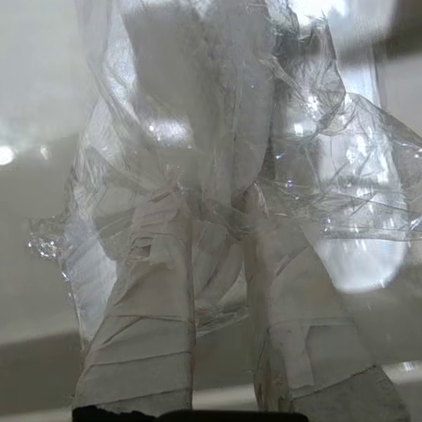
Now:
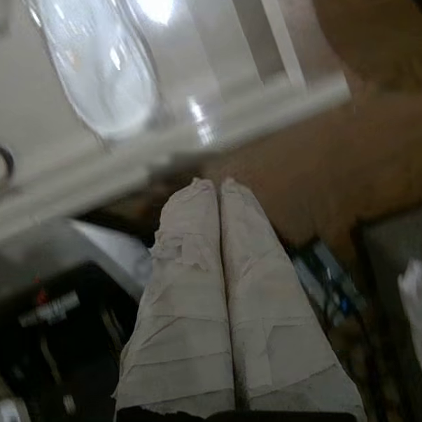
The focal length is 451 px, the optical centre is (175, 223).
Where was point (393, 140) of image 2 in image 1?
out of view
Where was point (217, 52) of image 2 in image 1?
out of view
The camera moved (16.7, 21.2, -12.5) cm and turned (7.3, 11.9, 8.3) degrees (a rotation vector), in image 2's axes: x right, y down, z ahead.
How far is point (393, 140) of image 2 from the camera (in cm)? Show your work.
Same point in image 1: out of view, so can't triangulate
Estimated depth: about 103.8 cm
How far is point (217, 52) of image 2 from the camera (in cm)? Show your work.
Same point in image 1: out of view, so can't triangulate
Estimated depth: about 57.3 cm
